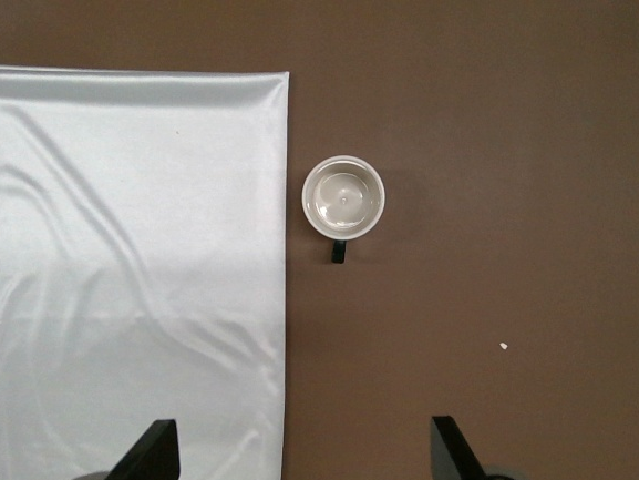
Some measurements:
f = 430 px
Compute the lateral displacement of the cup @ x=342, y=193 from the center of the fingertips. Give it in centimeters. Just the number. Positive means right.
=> 2.7
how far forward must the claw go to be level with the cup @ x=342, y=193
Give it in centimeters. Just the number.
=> 41.9
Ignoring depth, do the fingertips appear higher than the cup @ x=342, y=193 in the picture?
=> no
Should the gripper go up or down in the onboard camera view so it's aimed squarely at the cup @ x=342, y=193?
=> up
